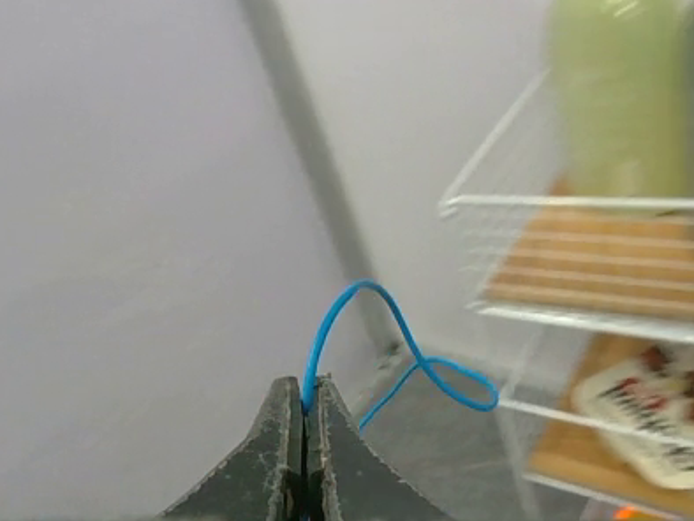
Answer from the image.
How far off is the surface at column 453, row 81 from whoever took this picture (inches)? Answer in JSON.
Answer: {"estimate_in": 29.2}
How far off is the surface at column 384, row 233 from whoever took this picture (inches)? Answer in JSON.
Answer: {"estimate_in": 37.7}
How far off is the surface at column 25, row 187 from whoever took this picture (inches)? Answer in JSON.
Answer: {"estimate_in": 26.4}
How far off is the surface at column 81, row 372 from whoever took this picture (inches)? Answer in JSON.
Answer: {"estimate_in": 28.9}
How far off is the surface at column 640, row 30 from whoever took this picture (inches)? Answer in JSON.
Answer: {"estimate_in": 14.5}
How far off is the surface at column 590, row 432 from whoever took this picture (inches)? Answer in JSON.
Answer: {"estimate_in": 19.7}
